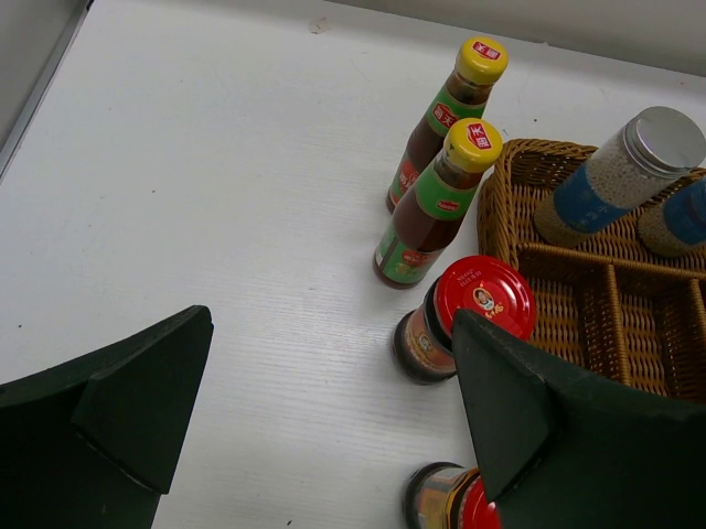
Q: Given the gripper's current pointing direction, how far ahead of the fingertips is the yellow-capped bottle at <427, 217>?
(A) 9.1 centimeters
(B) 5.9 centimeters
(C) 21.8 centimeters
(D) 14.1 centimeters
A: D
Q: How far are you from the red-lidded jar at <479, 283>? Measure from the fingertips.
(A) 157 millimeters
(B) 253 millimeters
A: A
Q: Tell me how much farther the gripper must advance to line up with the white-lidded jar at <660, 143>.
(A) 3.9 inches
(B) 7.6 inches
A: B
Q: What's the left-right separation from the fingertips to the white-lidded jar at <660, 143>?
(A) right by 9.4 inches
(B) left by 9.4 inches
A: A
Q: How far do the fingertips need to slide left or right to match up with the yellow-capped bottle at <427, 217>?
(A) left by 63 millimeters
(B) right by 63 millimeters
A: B
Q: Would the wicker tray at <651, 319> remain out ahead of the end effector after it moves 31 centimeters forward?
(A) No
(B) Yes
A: A
